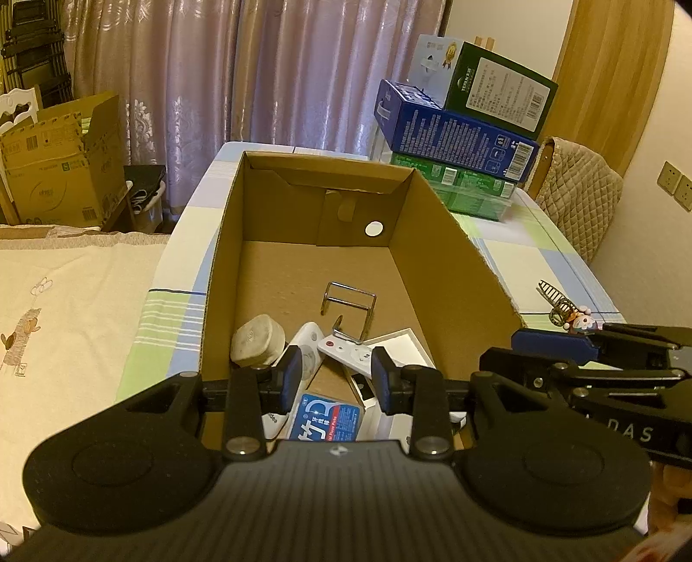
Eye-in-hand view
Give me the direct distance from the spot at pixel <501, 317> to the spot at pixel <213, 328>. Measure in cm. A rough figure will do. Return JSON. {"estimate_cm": 21}
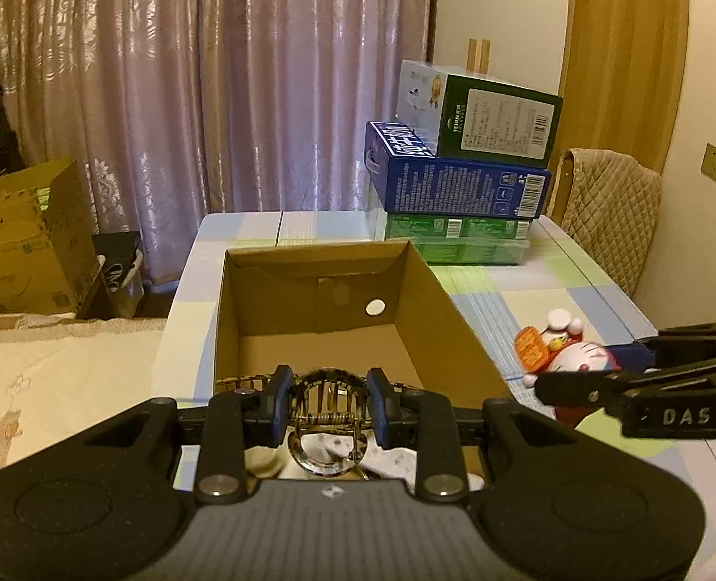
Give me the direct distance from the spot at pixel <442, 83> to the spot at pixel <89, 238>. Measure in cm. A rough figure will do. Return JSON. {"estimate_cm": 113}
